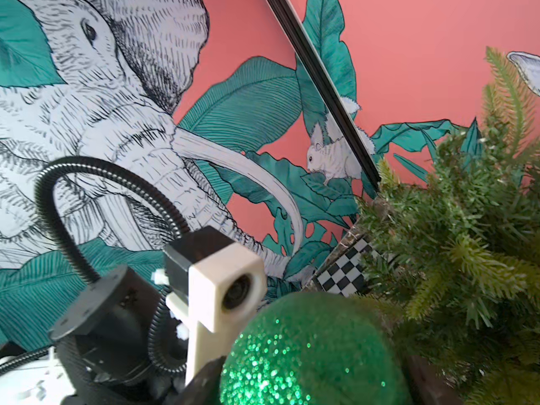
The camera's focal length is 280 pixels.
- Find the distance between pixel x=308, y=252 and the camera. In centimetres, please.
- Estimated at 85.7 centimetres.
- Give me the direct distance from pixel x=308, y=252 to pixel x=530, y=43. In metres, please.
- Around 0.666 metres, point to point.
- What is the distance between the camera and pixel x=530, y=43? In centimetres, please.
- It's 37.7 centimetres away.
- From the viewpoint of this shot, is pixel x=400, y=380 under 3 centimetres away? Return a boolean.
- False
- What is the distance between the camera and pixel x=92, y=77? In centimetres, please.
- Maybe 60.5 centimetres.
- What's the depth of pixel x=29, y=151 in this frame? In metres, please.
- It's about 0.587 metres away.
